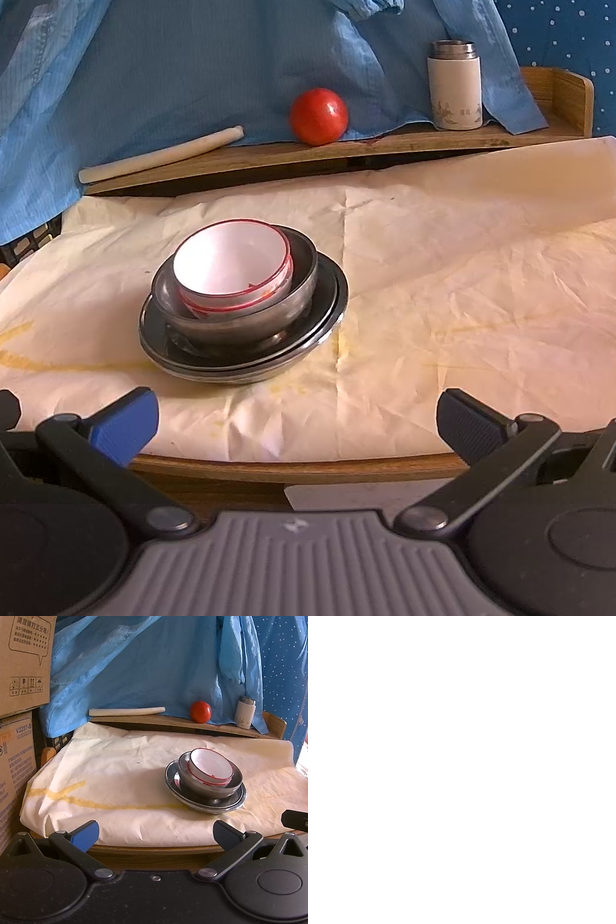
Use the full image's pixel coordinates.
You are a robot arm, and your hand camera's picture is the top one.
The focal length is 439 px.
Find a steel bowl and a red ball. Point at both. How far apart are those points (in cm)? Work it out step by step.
Steel bowl: at (242, 323), depth ~ 28.6 cm
Red ball: at (318, 115), depth ~ 48.9 cm
Gap in the image plane ~ 23.3 cm
Depth gap = 48.9 - 28.6 = 20.3 cm
Total distance = sqrt(gap in the image plane**2 + depth gap**2) = sqrt(23.3**2 + 20.3**2) = 30.9 cm
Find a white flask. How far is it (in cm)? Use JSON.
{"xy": [455, 85], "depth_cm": 46.6}
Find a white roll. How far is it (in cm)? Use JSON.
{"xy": [163, 155], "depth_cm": 55.2}
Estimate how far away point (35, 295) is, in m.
0.447
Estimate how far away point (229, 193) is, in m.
0.570
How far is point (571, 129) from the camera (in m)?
0.465
